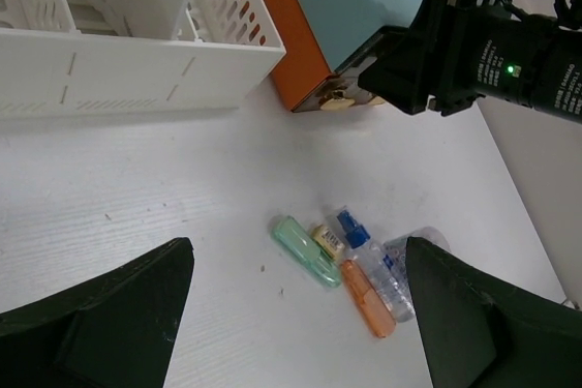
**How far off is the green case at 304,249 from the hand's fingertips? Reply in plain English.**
Straight-line range from the fingertips to the green case at 304,249: 22.7 cm.

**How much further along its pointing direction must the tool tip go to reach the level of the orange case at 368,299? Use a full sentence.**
The along-axis distance from the fingertips to the orange case at 368,299 works out to 9.5 cm.

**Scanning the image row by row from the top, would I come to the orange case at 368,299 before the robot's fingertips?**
No.

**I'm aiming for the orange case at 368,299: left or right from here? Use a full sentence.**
With the gripper as reference, the orange case at 368,299 sits to the right.

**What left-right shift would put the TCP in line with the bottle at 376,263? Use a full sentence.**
Taken left-right from the claw, the bottle at 376,263 is located 7.2 cm right.

